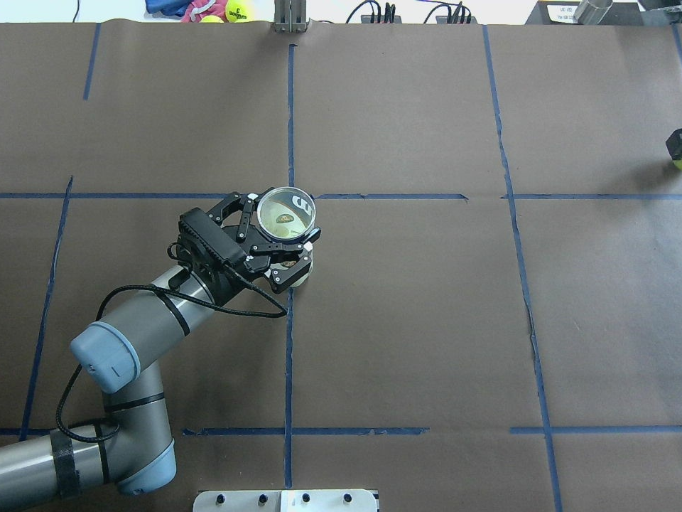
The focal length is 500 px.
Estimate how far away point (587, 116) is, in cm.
96.7
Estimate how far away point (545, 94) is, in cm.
98.0
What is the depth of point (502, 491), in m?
0.732
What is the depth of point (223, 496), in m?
0.709
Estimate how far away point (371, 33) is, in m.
1.032
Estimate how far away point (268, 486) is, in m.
0.728
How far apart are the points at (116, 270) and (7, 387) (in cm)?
24.1
